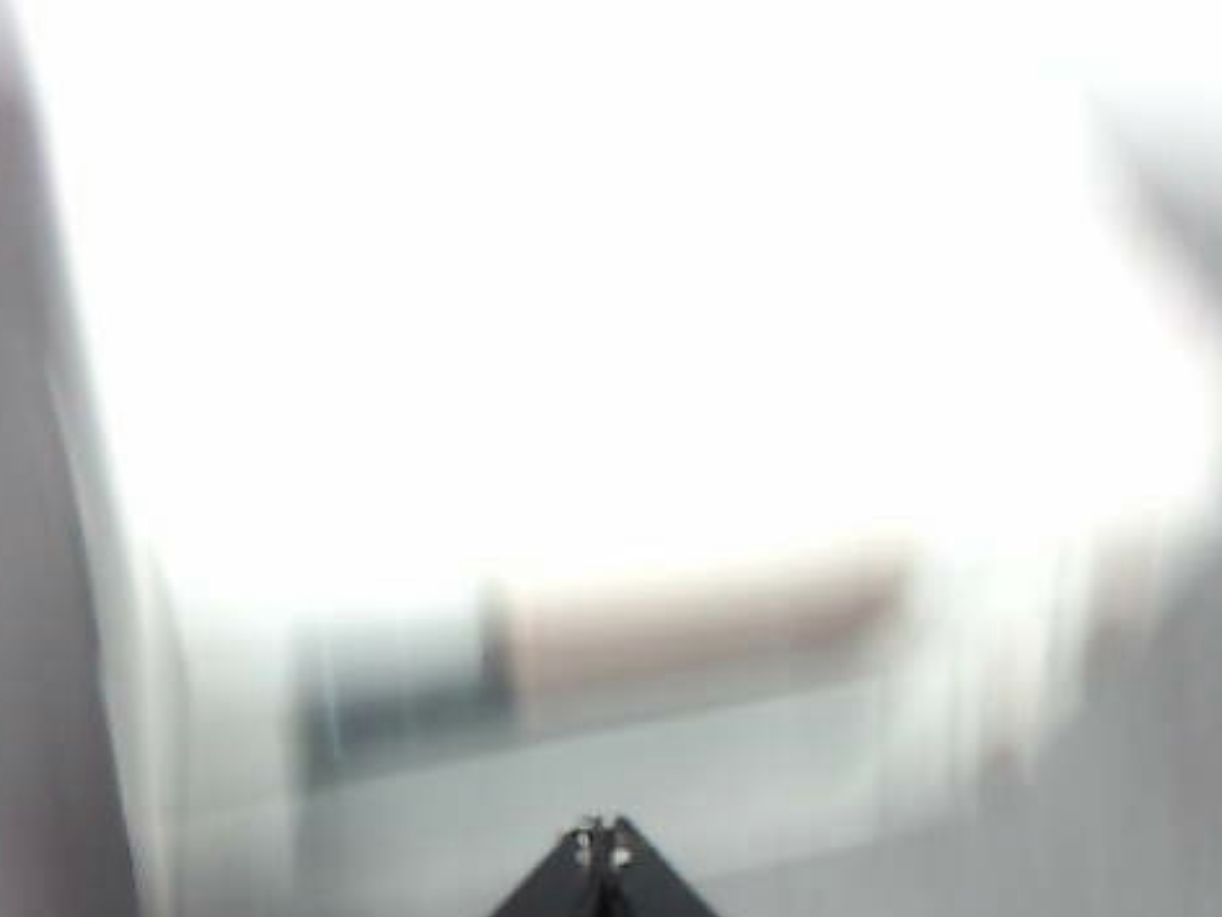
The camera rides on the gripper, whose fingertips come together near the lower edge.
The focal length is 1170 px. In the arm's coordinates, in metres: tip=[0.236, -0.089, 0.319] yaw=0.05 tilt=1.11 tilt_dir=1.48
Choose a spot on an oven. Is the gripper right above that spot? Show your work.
Oven: pixel (607, 464)
Where the gripper would land: below the image
Offset right in the image: about 0.026 m
Offset up in the image: about 0.181 m
Image right, in the arm's axes = (cos(yaw), sin(yaw)) = (cos(0.05), sin(0.05)) = (0.999, 0.050)
Image up, in the arm's axes = (-sin(yaw), cos(yaw)) = (-0.050, 0.999)
Move = offset right * image right + offset up * image up = 0.026 * (0.999, 0.050) + 0.181 * (-0.050, 0.999) = (0.017, 0.182) m
Target = tip + move = (0.236, -0.089) + (0.017, 0.182) = (0.253, 0.093) m
Length of the move = sqrt(0.017^2 + 0.182^2) = 0.183 m
Lined up (within 0.02 m)? 0.183 >= 0.02, so no
